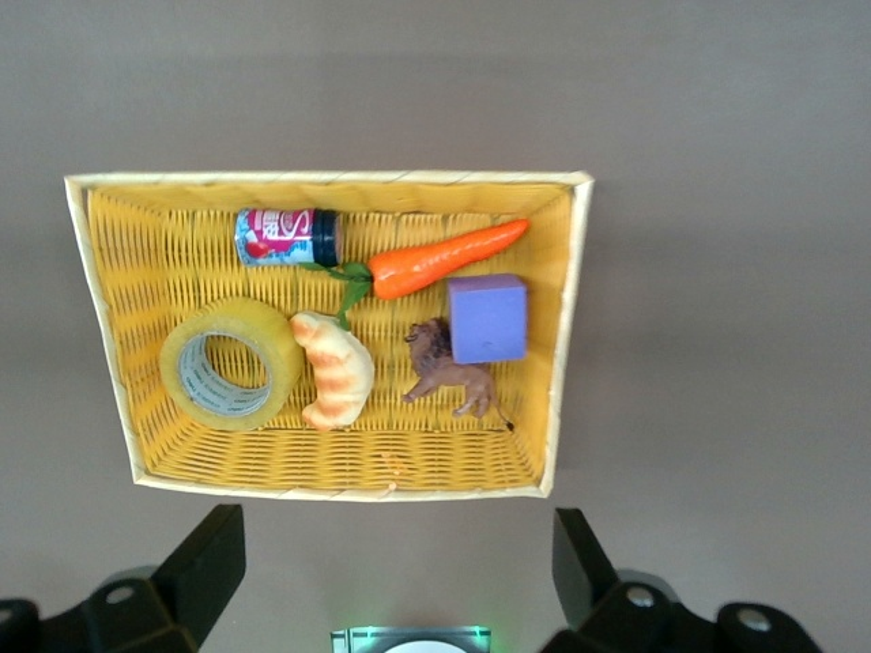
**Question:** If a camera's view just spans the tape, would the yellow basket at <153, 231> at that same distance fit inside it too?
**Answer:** no

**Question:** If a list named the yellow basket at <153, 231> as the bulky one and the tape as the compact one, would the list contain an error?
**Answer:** no

